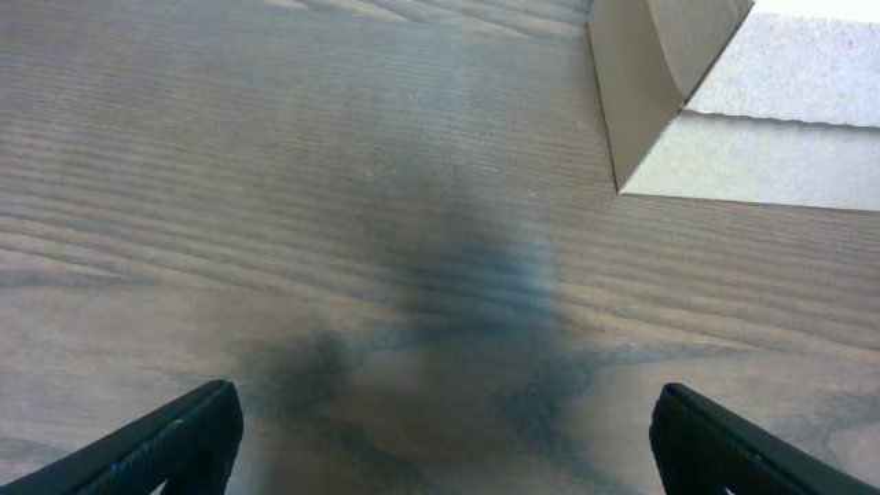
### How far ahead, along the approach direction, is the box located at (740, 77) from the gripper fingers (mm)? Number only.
90

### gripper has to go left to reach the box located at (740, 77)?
no

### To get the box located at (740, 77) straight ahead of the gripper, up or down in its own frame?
up

